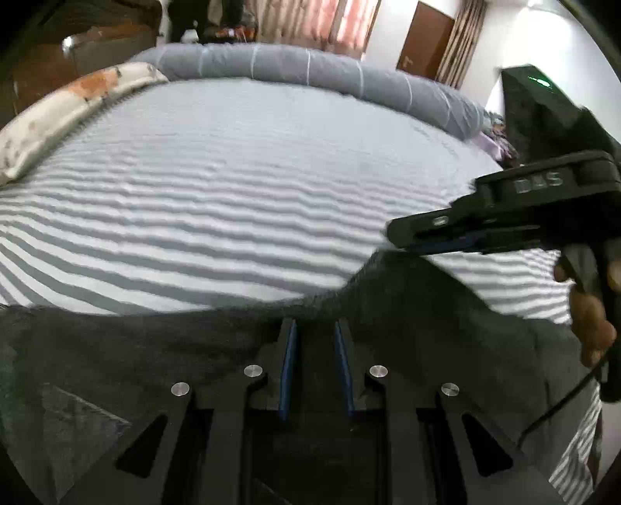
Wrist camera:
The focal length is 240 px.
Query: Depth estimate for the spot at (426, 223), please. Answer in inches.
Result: About 5.4 in
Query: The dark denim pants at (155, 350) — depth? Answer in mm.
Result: About 99 mm
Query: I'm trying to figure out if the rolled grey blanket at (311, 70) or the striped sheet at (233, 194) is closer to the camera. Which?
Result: The striped sheet
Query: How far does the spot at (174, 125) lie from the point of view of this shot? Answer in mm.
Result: About 271 mm
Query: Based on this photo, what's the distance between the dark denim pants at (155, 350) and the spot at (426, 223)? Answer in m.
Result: About 0.173 m
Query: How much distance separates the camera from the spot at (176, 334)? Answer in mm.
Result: About 108 mm
